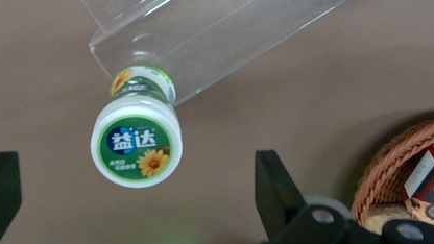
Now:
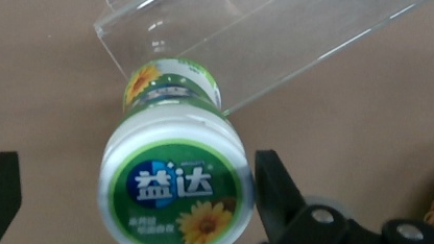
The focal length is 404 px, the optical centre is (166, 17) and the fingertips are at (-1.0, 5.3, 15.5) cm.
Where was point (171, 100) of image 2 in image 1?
[134, 93]
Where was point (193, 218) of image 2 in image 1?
[146, 159]
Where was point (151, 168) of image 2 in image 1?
[120, 131]
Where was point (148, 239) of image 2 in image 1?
[121, 173]
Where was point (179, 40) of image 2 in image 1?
[152, 50]
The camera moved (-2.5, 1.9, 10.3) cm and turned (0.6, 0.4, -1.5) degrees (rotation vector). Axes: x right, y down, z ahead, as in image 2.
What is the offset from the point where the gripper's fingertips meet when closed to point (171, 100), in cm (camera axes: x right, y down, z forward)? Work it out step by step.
Same point in image 1: (134, 93)
Lens distortion: small
Without the rotation = (134, 93) rotated by (-0.6, -0.4, 1.5) degrees = (129, 97)
Parallax in x = 129 - 171 = -42 px
Pixels from centre = 129 - 166 = -37 px
Depth = (focal length * move right - pixels from centre * move ahead) / parallax = (404 * (-2.5) - (-37) * 10.3) / (-42) = (-1010 - (-381.1)) / (-42) = -628.9 / (-42) = 15.0 cm
Right of the camera = (x - centre x) * depth / focal length = (171 - 166) * 15.0 / 404 = 0.2 cm
Down from the camera = (y - centre y) * depth / focal length = (100 - 17) * 15.0 / 404 = 3.1 cm
Offset = (right, down, depth) - fingertips = (0.2, 3.1, 15.0) - (-1.0, 5.3, 15.5) = (1.2, -2.2, -0.5) cm
Between the fingers? no
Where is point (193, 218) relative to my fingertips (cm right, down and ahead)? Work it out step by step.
Same point in image 1: (146, 159)
Lens distortion: small
Without the rotation = (146, 159) rotated by (-0.6, -0.4, 1.5) degrees = (139, 163)
Parallax in y = 163 - 218 = -55 px
Pixels from centre = 163 - 17 = 146 px
Depth = (focal length * move down - pixels from centre * move ahead) / parallax = (404 * 1.9 - 146 * 10.3) / (-55) = (767.6 - 1503.8) / (-55) = -736.2 / (-55) = 13.4 cm
Right of the camera = (x - centre x) * depth / focal length = (193 - 166) * 13.4 / 404 = 0.9 cm
Down from the camera = (y - centre y) * depth / focal length = (218 - 17) * 13.4 / 404 = 6.7 cm
Offset = (right, down, depth) - fingertips = (0.9, 6.7, 13.4) - (-1.0, 5.3, 15.5) = (1.9, 1.4, -2.1) cm
Between the fingers? maybe
